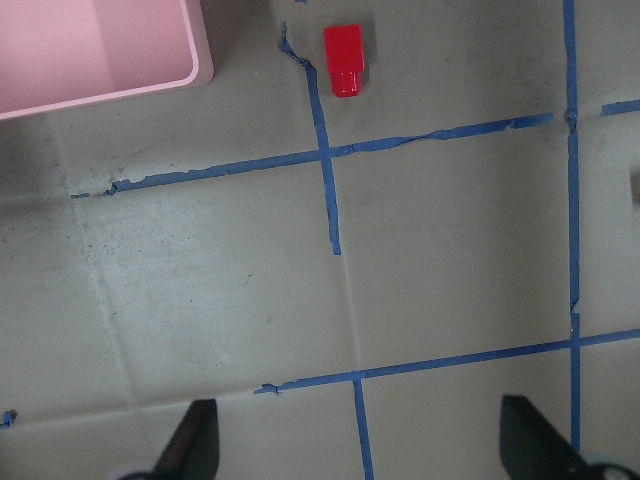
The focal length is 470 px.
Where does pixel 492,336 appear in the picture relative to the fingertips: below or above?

above

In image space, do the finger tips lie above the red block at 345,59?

no

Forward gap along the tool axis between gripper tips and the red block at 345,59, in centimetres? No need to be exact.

~26 centimetres

